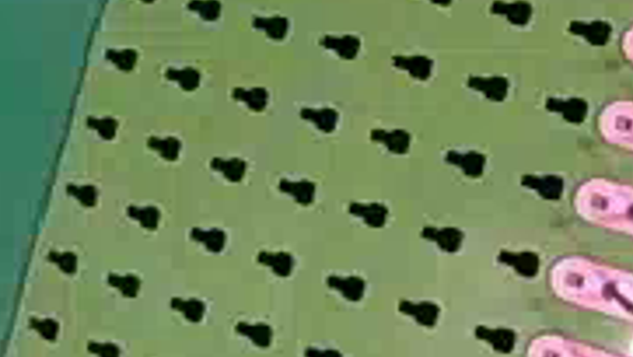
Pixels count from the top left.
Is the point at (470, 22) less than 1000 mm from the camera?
Yes

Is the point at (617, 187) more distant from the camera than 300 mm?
Yes

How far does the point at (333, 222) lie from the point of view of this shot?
The depth is 530 mm.

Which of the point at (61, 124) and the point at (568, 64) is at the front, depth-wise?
The point at (568, 64) is the nearer one.

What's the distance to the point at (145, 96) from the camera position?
About 564 mm from the camera.

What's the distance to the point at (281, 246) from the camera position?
Around 538 mm.

